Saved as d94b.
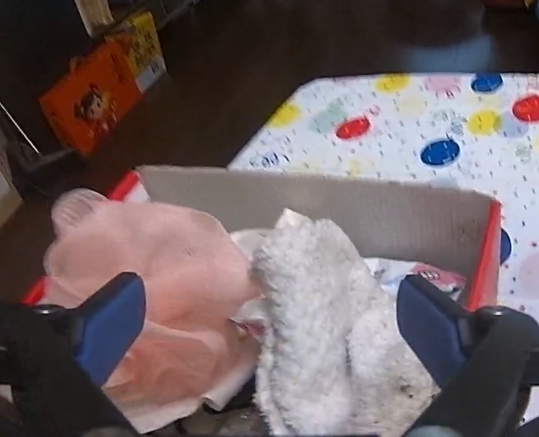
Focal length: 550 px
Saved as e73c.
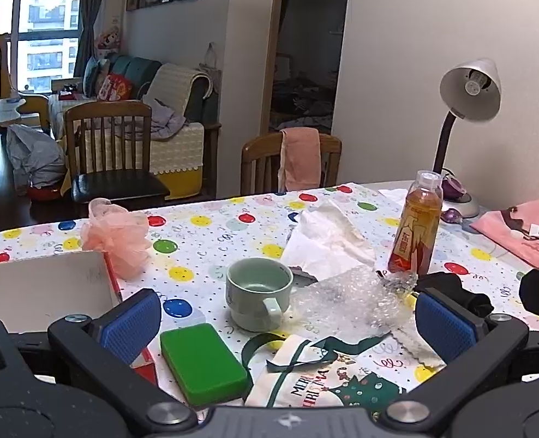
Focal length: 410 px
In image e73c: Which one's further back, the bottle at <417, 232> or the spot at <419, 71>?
Out of the bottle at <417, 232> and the spot at <419, 71>, the one further from the camera is the spot at <419, 71>.

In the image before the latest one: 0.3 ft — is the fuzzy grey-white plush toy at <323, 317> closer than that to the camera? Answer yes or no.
no

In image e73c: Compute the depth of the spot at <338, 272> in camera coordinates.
The spot at <338, 272> has a depth from the camera of 2.0 ft.

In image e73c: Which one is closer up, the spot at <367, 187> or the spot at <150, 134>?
In the depth comparison of the spot at <367, 187> and the spot at <150, 134>, the closer one is the spot at <367, 187>.

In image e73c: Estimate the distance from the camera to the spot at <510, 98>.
Relative to the camera, the spot at <510, 98> sits at a depth of 3.1 ft.

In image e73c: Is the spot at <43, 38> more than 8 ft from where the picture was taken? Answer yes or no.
yes

